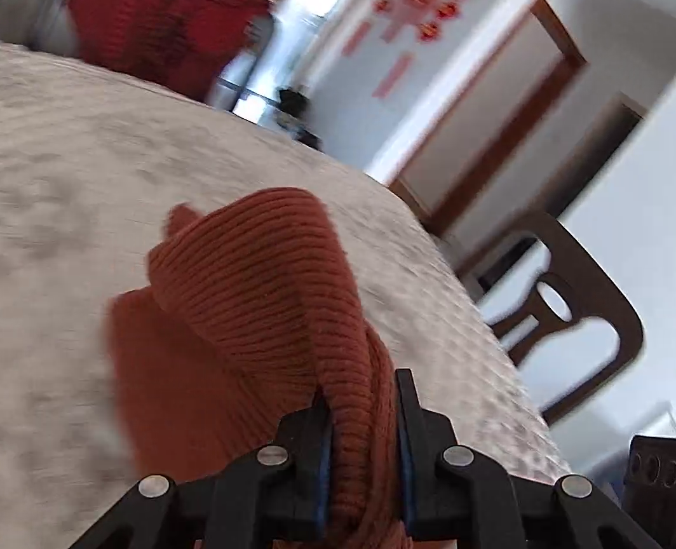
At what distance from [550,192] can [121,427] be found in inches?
115.99

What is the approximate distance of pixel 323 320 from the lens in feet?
0.329

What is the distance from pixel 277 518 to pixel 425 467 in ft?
0.109

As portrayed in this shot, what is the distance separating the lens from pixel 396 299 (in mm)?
420

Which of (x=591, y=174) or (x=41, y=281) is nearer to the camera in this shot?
(x=41, y=281)

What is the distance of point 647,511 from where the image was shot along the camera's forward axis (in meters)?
0.133

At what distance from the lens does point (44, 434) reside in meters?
0.135

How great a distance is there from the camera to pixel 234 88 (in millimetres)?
741

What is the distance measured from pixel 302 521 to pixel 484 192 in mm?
3125

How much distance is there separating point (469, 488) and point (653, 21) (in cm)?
275.6

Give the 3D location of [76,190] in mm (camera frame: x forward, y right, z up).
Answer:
(257, -209, 66)

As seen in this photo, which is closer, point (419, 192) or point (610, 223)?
point (610, 223)

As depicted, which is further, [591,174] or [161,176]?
[591,174]

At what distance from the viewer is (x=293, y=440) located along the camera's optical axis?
0.282 ft

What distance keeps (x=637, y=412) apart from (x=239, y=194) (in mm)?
1479

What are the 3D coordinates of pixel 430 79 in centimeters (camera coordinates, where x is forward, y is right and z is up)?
(207.1, 53.3, 116.0)

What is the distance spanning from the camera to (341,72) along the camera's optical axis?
2837 mm

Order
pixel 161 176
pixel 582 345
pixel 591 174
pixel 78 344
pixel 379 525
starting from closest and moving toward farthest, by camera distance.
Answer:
pixel 379 525 < pixel 78 344 < pixel 161 176 < pixel 582 345 < pixel 591 174

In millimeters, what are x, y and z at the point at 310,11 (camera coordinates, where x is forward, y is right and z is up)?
(3021, -292, 2425)

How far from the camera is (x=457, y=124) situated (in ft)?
8.061

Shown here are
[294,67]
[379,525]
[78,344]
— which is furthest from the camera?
[294,67]

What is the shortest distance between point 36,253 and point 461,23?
2.477 meters

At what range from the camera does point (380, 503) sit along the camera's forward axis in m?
0.081
